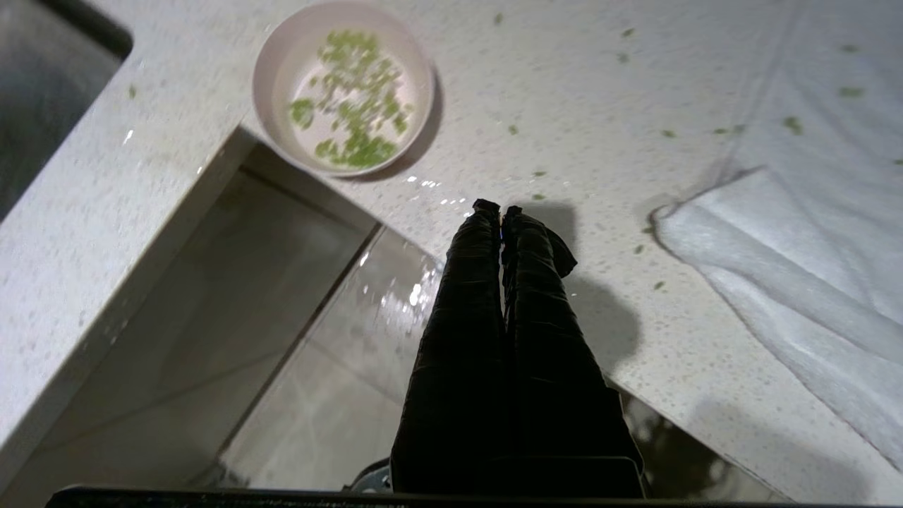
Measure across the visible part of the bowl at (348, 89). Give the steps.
True span ≈ 11.9 cm
Edge pixels: (255, 66), (429, 109)
Apparent span = sqrt((429 - 255)^2 + (109 - 66)^2) = 179 px
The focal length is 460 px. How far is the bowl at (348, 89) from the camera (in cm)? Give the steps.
Distance from the camera = focal length * true span / apparent span = 460 * 11.9 / 179 = 30.6 cm
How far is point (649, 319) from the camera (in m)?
0.342
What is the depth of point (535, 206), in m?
0.344
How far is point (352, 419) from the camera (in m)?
1.260
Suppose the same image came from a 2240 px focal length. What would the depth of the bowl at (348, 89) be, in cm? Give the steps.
Distance from the camera = focal length * true span / apparent span = 2240 * 11.9 / 179 = 148.9 cm
